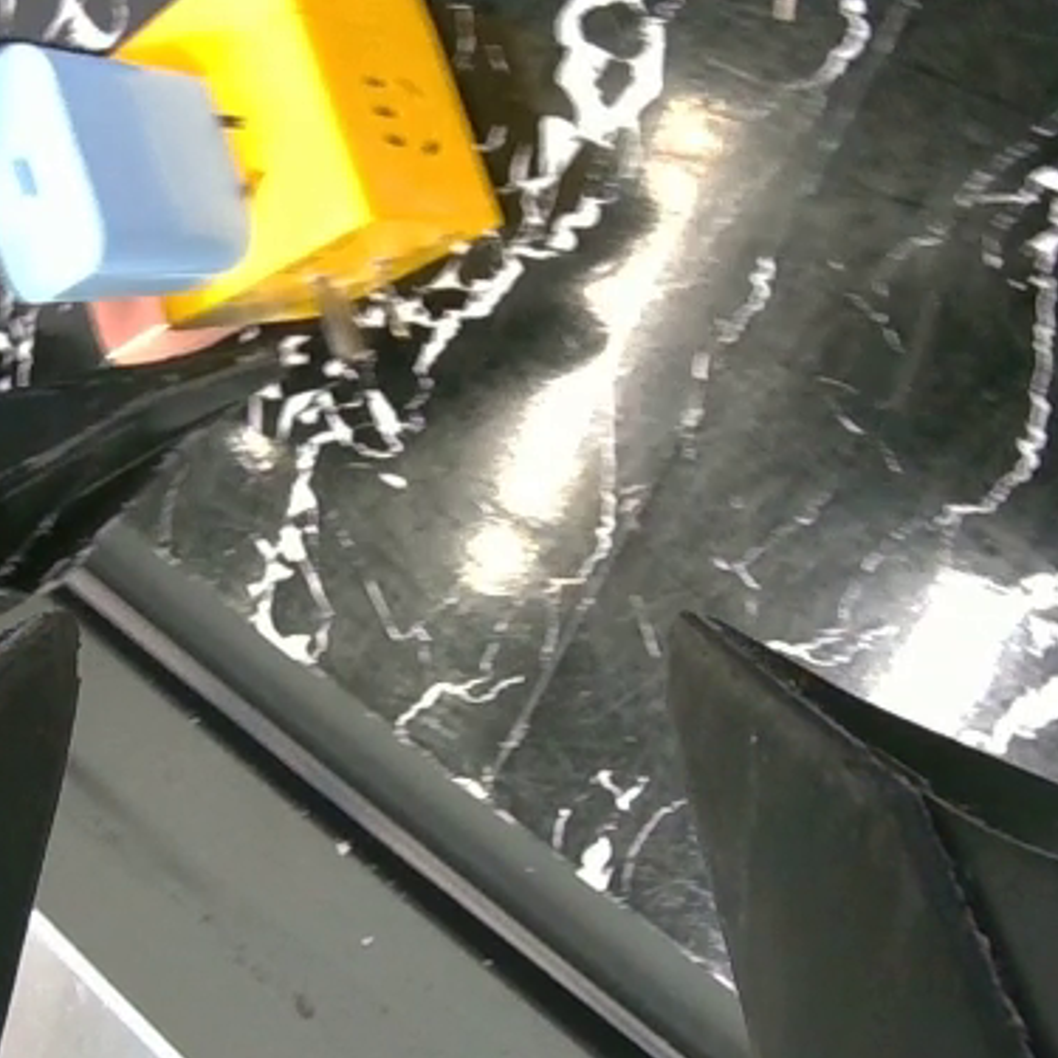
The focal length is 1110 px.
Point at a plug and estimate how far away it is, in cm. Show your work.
Position in the image: (94, 167)
Endpoints: (86, 56), (109, 297)
Apparent span = √((109 - 86)² + (297 - 56)²) = 242 px
Real span ≈ 4.2 cm
Distance = focal length × real span / apparent span = 1110 × 4.2 / 242 = 19.3 cm
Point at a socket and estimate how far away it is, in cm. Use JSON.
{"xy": [314, 102], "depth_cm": 20.6}
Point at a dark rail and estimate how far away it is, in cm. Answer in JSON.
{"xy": [314, 737], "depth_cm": 32.3}
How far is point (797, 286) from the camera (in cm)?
22.1
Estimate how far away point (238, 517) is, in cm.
31.8
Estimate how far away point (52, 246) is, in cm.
19.2
